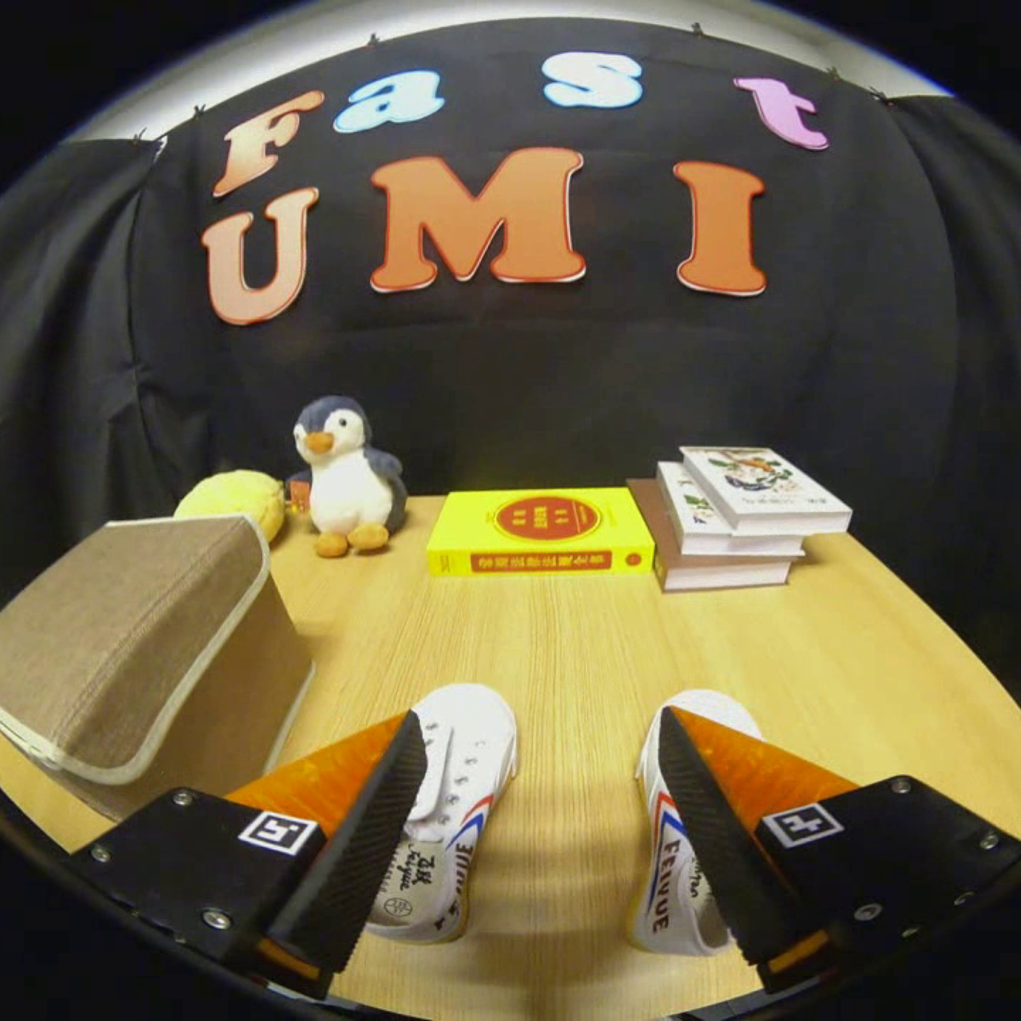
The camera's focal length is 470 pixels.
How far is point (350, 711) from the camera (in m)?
0.332
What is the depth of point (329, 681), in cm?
36.4
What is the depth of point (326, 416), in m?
0.541
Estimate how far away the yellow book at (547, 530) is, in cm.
57.7
